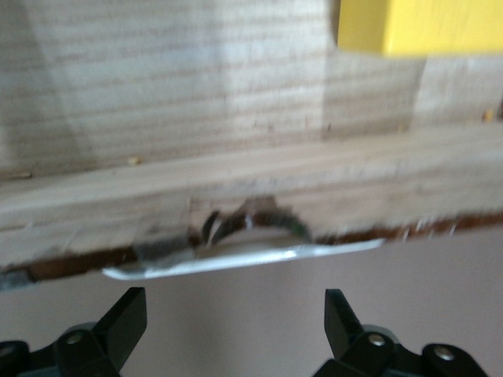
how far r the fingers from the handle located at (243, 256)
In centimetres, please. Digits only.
4.7
